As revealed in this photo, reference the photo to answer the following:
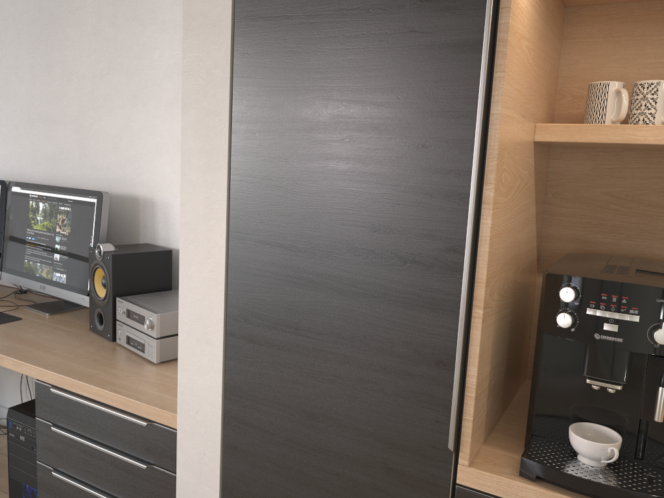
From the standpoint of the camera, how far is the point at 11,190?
2.62 metres

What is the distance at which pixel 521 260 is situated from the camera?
1.39 meters

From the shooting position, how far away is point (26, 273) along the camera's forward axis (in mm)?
2538

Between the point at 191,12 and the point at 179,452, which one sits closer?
the point at 191,12

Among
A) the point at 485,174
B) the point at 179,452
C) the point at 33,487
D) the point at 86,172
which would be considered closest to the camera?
the point at 485,174

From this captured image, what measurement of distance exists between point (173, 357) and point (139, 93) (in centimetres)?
108

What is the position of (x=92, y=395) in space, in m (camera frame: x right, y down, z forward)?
(-0.71, 0.43, 1.71)

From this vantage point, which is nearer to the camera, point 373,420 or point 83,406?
point 373,420

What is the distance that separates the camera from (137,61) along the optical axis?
2.29m

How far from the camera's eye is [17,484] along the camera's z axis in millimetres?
2013

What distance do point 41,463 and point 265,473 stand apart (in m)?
0.92

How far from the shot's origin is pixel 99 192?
88.7 inches

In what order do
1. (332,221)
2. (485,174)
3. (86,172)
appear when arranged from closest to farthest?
(485,174) → (332,221) → (86,172)

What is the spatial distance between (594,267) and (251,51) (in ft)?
2.94

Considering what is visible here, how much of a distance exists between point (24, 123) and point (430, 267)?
2.33 metres

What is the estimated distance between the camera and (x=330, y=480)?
1319mm

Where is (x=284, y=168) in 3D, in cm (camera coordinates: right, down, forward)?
(-11, -18, 129)

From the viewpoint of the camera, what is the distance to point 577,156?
154cm

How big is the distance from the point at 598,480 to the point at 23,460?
6.00 ft

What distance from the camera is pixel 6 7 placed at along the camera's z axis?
2664mm

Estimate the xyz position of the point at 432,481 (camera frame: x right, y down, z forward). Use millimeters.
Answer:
(208, 483, 1194)

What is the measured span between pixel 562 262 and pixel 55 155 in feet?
7.35

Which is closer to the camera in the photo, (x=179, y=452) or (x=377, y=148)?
(x=377, y=148)
